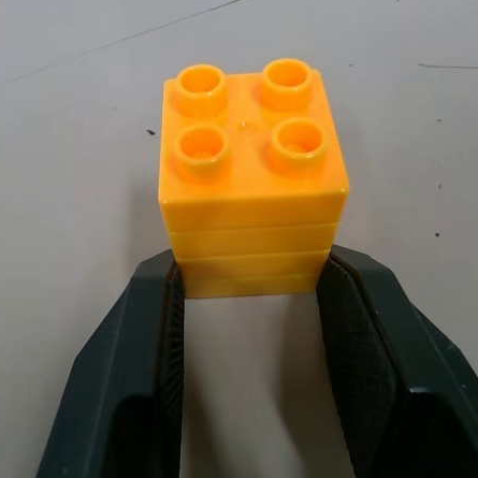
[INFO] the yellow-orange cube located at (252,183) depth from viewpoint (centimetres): 7.4
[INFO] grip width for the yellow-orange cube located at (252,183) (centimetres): 3.3
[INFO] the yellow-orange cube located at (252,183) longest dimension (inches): 1.9
